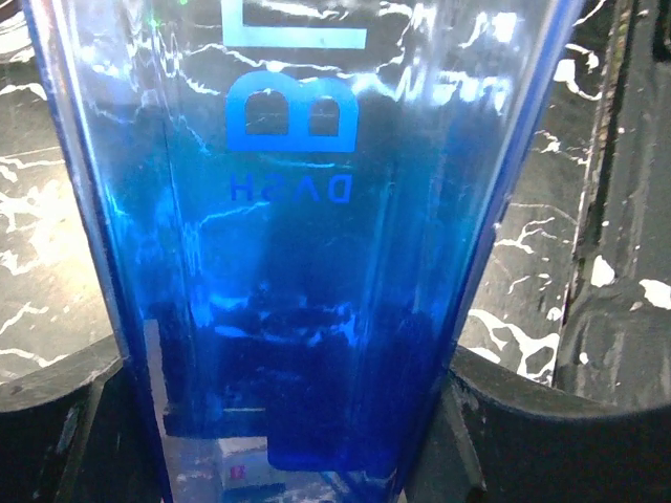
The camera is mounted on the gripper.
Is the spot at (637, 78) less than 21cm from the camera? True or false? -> False.
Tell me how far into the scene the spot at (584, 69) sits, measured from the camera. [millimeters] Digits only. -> 267
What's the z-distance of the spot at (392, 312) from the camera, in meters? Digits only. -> 0.075
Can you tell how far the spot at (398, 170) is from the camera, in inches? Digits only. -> 2.5
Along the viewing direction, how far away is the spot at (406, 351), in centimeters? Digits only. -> 7.9
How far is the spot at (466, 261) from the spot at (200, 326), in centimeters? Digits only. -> 4.3
